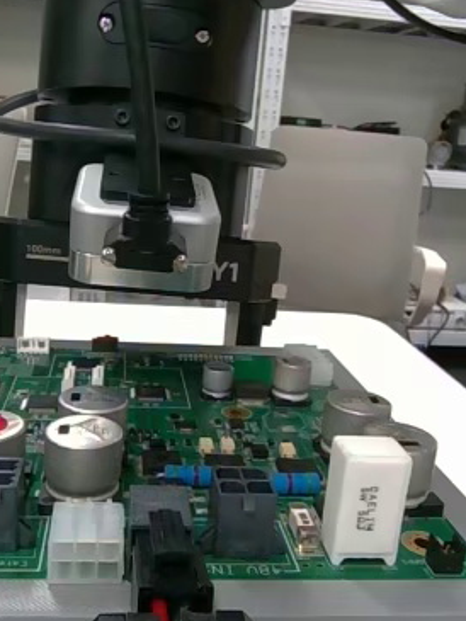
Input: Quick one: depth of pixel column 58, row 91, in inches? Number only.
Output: 9.8
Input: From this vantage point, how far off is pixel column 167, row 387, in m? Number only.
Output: 0.226
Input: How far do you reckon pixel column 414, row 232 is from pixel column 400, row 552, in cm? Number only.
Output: 170.1
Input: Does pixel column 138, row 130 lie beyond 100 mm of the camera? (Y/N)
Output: Y
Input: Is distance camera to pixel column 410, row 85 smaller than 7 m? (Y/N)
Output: Y
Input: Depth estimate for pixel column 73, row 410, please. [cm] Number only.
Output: 16.8
